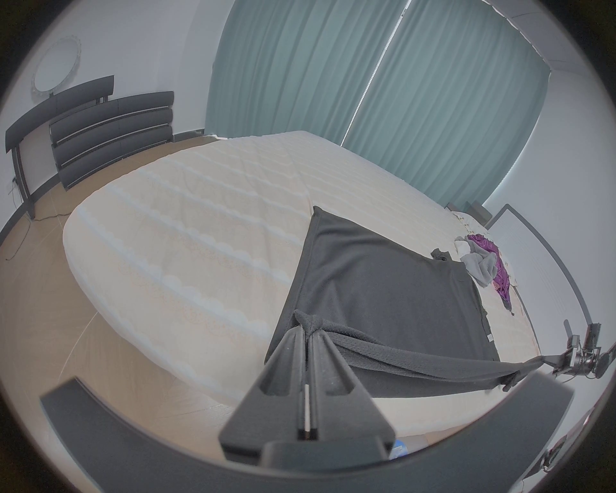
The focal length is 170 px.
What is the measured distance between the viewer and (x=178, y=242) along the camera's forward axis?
0.633ft

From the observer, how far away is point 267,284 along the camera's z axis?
0.671ft

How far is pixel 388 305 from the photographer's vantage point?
0.794 ft

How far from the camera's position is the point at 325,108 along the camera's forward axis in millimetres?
1254

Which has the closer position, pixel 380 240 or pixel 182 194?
pixel 182 194

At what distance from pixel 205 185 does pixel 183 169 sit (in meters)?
0.089

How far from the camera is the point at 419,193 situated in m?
1.119

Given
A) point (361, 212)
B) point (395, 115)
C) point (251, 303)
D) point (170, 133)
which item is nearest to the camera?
point (251, 303)

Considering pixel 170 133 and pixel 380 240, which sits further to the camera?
pixel 170 133

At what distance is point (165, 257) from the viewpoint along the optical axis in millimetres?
172

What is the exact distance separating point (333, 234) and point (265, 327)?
0.669 ft

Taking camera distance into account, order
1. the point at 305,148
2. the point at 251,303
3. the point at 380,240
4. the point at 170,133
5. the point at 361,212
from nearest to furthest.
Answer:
1. the point at 251,303
2. the point at 380,240
3. the point at 361,212
4. the point at 305,148
5. the point at 170,133

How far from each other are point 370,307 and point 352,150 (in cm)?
159.6

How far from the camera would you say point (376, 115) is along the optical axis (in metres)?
1.185

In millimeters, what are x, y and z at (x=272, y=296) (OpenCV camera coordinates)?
(-43, 61, 196)

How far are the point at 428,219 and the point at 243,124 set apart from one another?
2019mm

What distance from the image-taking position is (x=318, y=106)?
1.253 m

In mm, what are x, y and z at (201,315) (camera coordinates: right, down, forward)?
(-113, 73, 151)

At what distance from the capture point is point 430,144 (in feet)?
3.922

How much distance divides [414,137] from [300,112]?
3.642 feet

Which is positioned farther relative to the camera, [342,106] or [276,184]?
[342,106]

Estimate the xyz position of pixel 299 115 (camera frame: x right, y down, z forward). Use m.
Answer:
(-0.079, -1.258, 1.339)

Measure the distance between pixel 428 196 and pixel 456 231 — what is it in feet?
3.006
